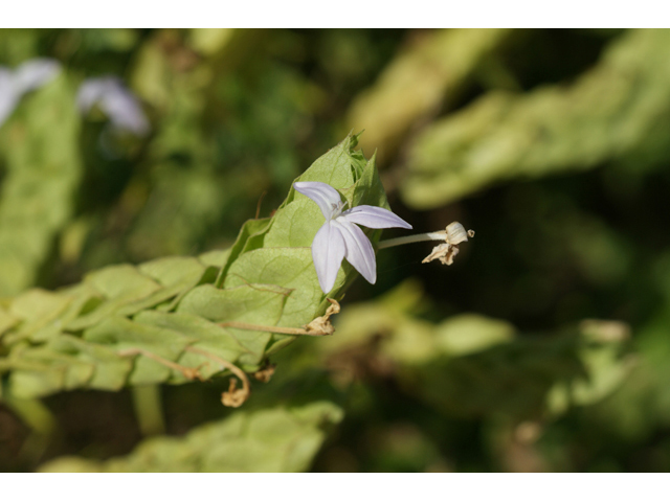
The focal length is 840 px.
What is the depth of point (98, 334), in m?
0.171
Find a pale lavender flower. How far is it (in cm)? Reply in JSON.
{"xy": [344, 233], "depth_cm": 14.1}
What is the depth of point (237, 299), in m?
0.154
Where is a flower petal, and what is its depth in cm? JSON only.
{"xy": [328, 254], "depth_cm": 14.0}
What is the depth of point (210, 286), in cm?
15.6
